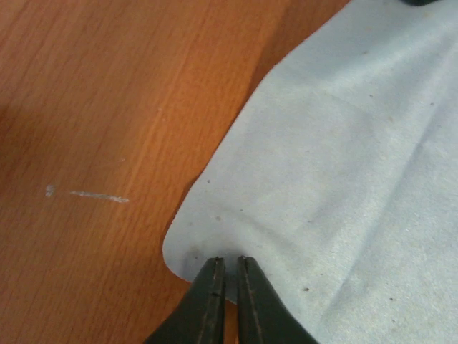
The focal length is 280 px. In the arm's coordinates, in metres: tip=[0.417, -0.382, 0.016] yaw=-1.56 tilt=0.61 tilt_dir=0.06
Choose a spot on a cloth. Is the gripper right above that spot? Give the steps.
Cloth: pixel (328, 184)
Where the gripper would land: (230, 274)
Gap right in the picture ≈ 0.035 m
Gap up in the picture ≈ 0.032 m
Picture right, in the arm's axes = (cos(yaw), sin(yaw)) = (cos(-1.56), sin(-1.56)) = (0.011, -1.000)
Picture up, in the arm's axes = (-sin(yaw), cos(yaw)) = (1.000, 0.011)
Move = gap right · picture right + gap up · picture up = 0.035 · (0.011, -1.000) + 0.032 · (1.000, 0.011) = (0.032, -0.035) m
Goal = tip + move = (0.417, -0.382) + (0.032, -0.035) = (0.449, -0.417) m
Distance to move = √(0.032² + (-0.035)²) = 0.047 m
Lined up (within 0.02 m)? 0.047 ≥ 0.02, so no
